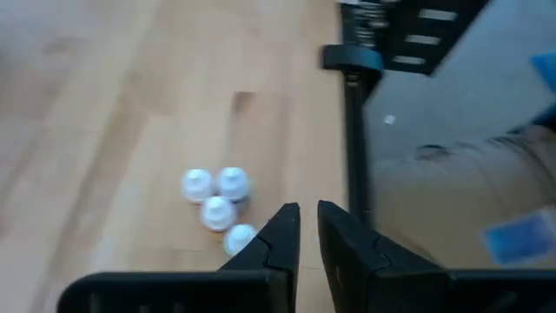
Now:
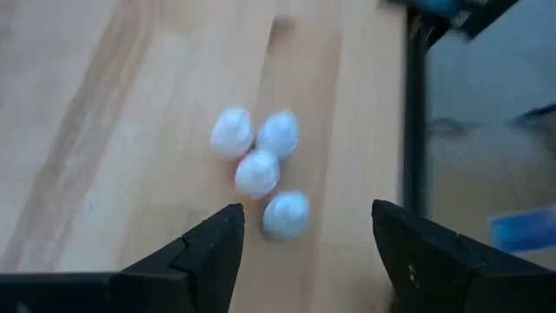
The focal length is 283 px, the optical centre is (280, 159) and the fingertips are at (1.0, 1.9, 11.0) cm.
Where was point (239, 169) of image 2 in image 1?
[201, 211]
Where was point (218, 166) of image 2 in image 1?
[193, 212]
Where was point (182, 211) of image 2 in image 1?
[167, 250]
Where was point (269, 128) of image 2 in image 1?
[222, 178]
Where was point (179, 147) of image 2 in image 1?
[164, 200]
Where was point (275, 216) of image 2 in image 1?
[229, 245]
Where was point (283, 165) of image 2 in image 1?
[239, 204]
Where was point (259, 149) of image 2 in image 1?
[220, 195]
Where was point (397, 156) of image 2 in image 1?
[342, 186]
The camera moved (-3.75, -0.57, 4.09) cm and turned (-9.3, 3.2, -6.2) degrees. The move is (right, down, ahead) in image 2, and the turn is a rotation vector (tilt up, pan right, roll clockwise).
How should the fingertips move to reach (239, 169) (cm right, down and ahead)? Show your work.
Same point in image 1: (201, 211)
Lens distortion: small
Corrected for the turn = (201, 211) rotated by (9.3, -3.2, 6.2) degrees = (182, 155)
Shift in x = 182 − 239 = -57 px
Pixels from centre = 182 − 280 = -98 px
Depth = (focal length × move right − pixels from centre × move ahead) / shift = (283 × (-3.75) − (-98) × 4.09) / (-57) = (-1061.25 − (-400.82)) / (-57) = -660.43 / (-57) = 11.6 cm
Right of the camera = (x − centre x) × depth / focal length = (239 − 280) × 11.6 / 283 = -1.7 cm
Down from the camera = (y − centre y) × depth / focal length = (169 − 159) × 11.6 / 283 = 0.4 cm
From the fingertips = (right, down, depth) − fingertips = (-1.7, 0.4, 11.6) − (1.0, 1.9, 11.0) = (-2.7, -1.5, 0.6) cm
Would closing now pinch that exact spot? maybe
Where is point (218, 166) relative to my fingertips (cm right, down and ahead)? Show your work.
Same point in image 1: (193, 212)
Lens distortion: small
Corrected for the turn = (193, 212) rotated by (9.3, -3.2, 6.2) degrees = (174, 156)
Shift in x = 174 − 218 = -44 px
Pixels from centre = 174 − 280 = -106 px
Depth = (focal length × move right − pixels from centre × move ahead) / shift = (283 × (-3.75) − (-106) × 4.09) / (-44) = (-1061.25 − (-433.54)) / (-44) = -627.71 / (-44) = 14.3 cm
Right of the camera = (x − centre x) × depth / focal length = (218 − 280) × 14.3 / 283 = -3.1 cm
Down from the camera = (y − centre y) × depth / focal length = (166 − 159) × 14.3 / 283 = 0.4 cm
From the fingertips = (right, down, depth) − fingertips = (-3.1, 0.4, 14.3) − (1.0, 1.9, 11.0) = (-4.1, -1.5, 3.3) cm
Would closing now pinch that exact spot? no
